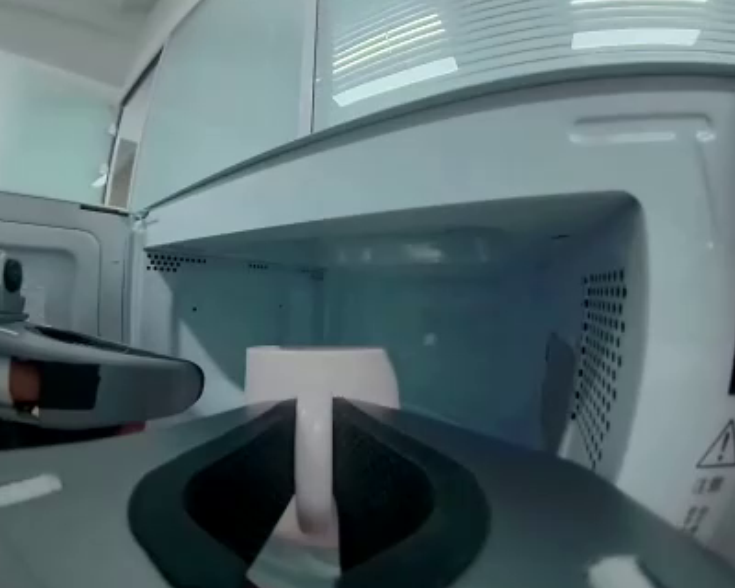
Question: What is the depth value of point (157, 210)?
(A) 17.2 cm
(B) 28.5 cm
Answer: A

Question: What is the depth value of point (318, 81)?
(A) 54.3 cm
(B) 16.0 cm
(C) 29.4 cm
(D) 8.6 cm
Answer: A

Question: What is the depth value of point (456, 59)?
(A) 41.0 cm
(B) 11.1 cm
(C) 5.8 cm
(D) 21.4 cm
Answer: A

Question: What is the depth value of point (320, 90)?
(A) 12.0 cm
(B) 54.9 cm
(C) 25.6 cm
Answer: B

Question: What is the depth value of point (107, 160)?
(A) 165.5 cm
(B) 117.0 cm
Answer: A

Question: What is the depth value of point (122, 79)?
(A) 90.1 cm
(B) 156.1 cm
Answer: B

